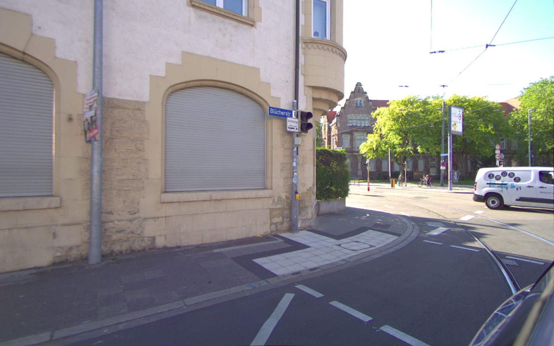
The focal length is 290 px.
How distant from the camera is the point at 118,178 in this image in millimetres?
5351

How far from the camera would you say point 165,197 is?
5775 mm

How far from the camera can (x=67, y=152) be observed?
496cm

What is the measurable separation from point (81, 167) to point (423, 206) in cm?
1354

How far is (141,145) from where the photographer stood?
18.4 ft

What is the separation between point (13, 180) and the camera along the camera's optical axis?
4704 mm

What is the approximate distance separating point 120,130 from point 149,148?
0.60 m

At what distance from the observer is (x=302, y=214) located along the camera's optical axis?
770 centimetres

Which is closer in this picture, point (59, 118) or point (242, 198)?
point (59, 118)

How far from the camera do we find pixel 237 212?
6702mm

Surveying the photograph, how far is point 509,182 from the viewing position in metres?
12.1

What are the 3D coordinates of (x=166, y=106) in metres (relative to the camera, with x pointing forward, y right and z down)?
(6.02, -2.24, -1.29)

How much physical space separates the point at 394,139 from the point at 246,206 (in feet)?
149

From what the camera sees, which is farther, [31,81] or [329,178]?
[329,178]

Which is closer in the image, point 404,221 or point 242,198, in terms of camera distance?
point 242,198

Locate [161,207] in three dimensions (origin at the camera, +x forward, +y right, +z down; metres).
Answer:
(5.78, -2.26, 0.74)

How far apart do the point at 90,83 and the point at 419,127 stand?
4227 centimetres

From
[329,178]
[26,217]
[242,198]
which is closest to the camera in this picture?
[26,217]

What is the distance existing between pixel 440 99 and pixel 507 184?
3469 centimetres

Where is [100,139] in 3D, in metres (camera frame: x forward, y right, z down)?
(4.92, -2.96, -0.49)

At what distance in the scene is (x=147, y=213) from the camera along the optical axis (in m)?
5.65

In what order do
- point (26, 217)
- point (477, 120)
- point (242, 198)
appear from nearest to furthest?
point (26, 217) < point (242, 198) < point (477, 120)

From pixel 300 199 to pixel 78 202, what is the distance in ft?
16.2
